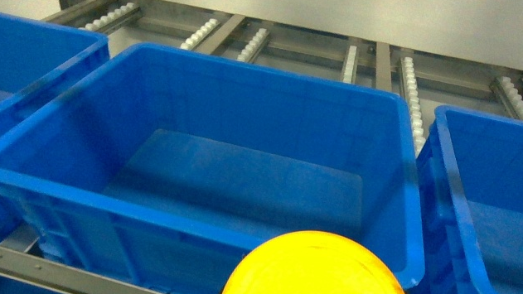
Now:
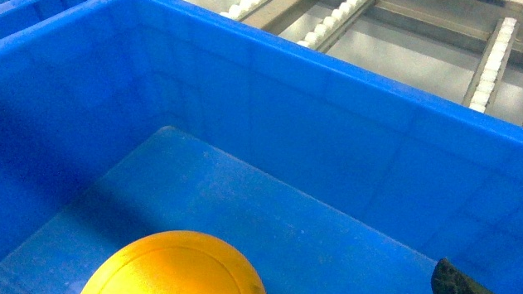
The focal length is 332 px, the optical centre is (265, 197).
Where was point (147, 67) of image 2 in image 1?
[149, 89]
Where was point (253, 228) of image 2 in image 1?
[234, 172]
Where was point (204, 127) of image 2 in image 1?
[188, 123]
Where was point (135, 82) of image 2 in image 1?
[143, 98]
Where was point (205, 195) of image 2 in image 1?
[199, 161]
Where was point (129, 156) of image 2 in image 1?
[141, 148]
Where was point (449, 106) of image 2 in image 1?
[320, 80]
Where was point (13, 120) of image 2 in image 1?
[94, 119]
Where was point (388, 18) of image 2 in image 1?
[278, 53]
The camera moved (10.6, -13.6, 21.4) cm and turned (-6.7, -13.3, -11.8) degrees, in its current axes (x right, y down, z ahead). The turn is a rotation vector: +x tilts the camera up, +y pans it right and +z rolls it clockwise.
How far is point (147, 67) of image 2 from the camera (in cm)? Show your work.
Same point in image 1: (149, 89)
Lens distortion: small
Without the rotation = (149, 89) rotated by (6.7, 13.3, 11.8) degrees = (255, 36)
Parallax in x = 255 - 147 = 108 px
Pixels from centre = 255 - 265 = -10 px
Depth = (focal length × move right - pixels from centre × move ahead) / parallax = (332 × 10.6 - (-10) × 21.4) / 108 = (3519.2 - (-214)) / 108 = 3733.2 / 108 = 34.6 cm
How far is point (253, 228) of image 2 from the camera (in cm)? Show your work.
Same point in image 1: (234, 172)
Lens distortion: small
Without the rotation = (234, 172) rotated by (6.7, 13.3, 11.8) degrees = (321, 134)
Parallax in y = 134 - 228 = -94 px
Pixels from centre = 134 - 197 = -63 px
Depth = (focal length × move down - pixels from centre × move ahead) / parallax = (332 × (-13.6) - (-63) × 21.4) / (-94) = (-4515.2 - (-1348.2)) / (-94) = -3167 / (-94) = 33.7 cm
